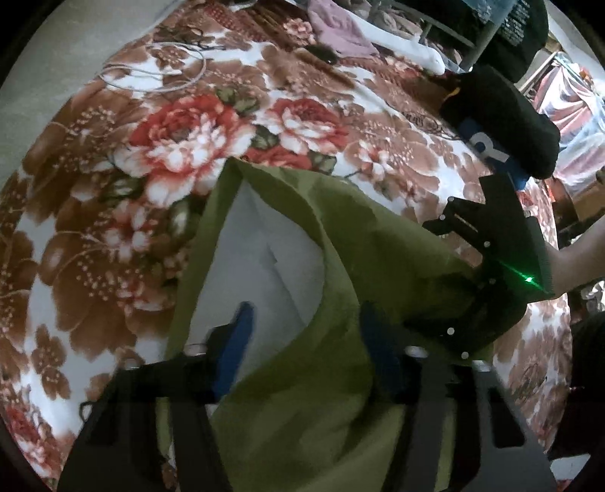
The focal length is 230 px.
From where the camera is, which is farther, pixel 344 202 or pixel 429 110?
pixel 429 110

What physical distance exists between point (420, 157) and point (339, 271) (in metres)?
0.314

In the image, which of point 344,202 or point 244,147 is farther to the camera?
point 244,147

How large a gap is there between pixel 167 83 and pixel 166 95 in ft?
0.124

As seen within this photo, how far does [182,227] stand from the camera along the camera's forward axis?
8.69 inches

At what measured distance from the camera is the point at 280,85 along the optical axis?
337mm

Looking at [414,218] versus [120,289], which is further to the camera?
[414,218]

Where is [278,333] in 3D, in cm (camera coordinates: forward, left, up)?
(19.0, 2.4, -7.1)

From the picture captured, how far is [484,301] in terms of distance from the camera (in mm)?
166

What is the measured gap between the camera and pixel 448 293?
0.191 metres

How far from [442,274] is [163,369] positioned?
21.6 centimetres

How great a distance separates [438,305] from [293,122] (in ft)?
1.009

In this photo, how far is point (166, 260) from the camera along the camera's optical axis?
0.677 feet

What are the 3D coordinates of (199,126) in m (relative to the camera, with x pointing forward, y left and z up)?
(0.257, 0.146, 0.168)

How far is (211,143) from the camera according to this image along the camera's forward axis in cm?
26.2

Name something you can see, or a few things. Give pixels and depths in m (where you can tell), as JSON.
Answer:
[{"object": "garment", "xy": [378, 242], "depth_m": 0.197}, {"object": "forearm", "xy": [578, 257]}]

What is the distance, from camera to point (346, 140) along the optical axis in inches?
12.64

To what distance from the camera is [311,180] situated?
204 mm
